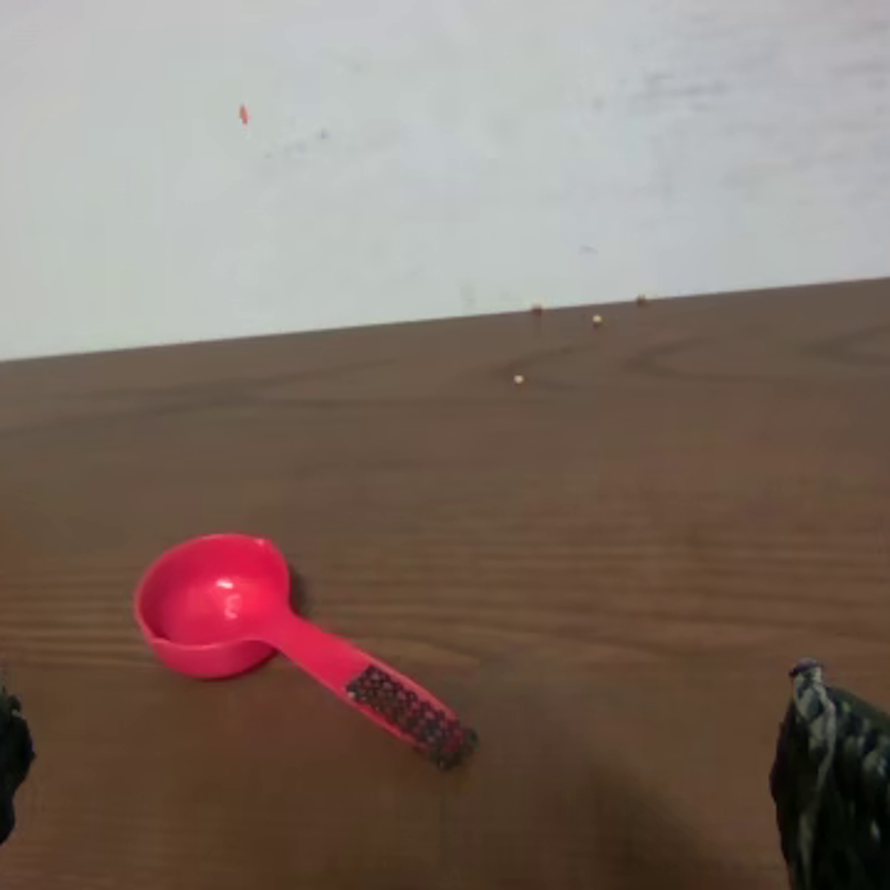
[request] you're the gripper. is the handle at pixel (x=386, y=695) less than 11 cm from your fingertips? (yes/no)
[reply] no
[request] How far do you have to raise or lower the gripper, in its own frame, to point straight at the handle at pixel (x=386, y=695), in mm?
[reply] Shift 139 mm down.
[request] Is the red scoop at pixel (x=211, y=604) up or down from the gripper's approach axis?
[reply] It's down.
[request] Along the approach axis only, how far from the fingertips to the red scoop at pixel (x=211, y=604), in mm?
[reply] Still 216 mm.
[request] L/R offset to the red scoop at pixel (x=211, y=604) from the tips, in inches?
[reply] That's 3.4 in left.
